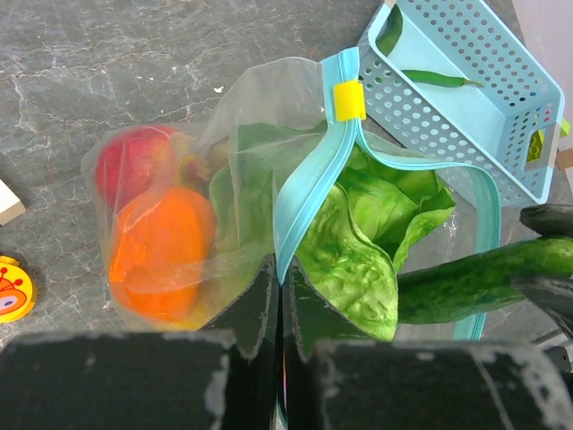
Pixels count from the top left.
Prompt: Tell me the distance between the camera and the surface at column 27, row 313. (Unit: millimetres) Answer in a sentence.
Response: The surface at column 27, row 313 lies at roughly 265 millimeters from the camera.

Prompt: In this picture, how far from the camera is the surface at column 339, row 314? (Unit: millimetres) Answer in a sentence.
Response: Relative to the camera, the surface at column 339, row 314 sits at a depth of 90 millimeters.

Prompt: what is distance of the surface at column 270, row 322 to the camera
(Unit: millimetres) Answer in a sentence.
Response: Relative to the camera, the surface at column 270, row 322 sits at a depth of 87 millimeters.

